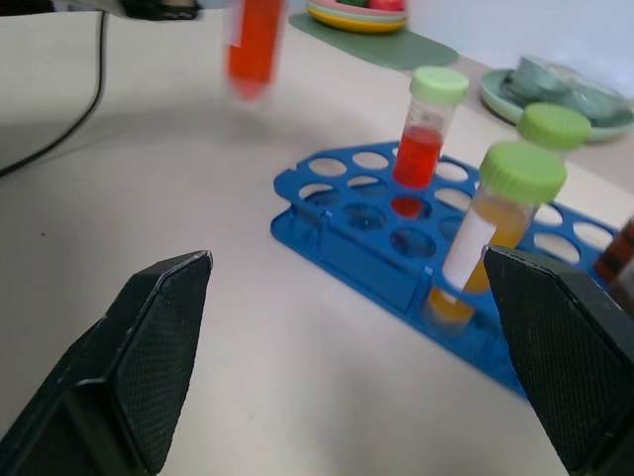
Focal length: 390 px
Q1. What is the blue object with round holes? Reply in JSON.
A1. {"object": "tube rack"}

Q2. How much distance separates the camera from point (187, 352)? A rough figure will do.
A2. approx. 3 inches

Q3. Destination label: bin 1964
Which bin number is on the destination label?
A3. Bin 1964

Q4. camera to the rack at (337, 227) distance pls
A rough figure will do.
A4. approx. 10 inches

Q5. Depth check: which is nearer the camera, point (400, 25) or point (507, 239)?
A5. point (507, 239)

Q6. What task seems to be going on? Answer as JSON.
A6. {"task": "sorting or placing tubes in a rack"}

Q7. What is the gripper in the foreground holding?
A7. Nothing

